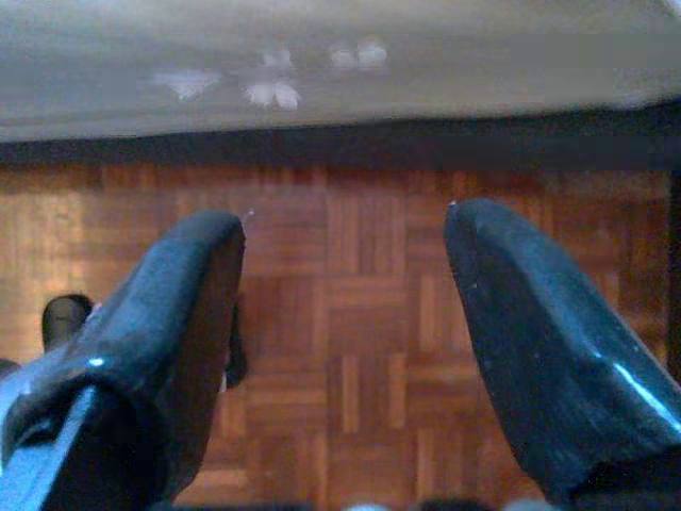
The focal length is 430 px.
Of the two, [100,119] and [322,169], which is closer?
[100,119]

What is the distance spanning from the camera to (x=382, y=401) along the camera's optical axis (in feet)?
2.327

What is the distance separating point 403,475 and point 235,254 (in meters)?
0.756

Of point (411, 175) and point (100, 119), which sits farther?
point (411, 175)

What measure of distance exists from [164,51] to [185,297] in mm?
296

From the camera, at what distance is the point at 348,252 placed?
0.682m

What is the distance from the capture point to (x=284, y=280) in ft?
2.219

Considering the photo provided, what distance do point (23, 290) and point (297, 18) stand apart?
0.608 m

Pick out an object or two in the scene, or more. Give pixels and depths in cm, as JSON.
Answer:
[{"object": "parquet floor", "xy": [352, 319], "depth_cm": 69.2}]

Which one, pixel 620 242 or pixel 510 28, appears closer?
pixel 510 28

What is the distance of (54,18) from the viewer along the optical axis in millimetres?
259

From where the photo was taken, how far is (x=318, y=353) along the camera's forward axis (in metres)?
0.692

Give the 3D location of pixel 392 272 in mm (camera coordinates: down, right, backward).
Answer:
(34, 91, -691)

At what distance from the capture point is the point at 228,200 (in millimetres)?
652

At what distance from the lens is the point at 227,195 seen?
0.651m

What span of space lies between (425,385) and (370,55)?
0.553 metres

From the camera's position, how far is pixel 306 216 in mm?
668

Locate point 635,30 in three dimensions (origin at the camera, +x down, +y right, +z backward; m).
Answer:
(-0.163, 0.222, -0.312)
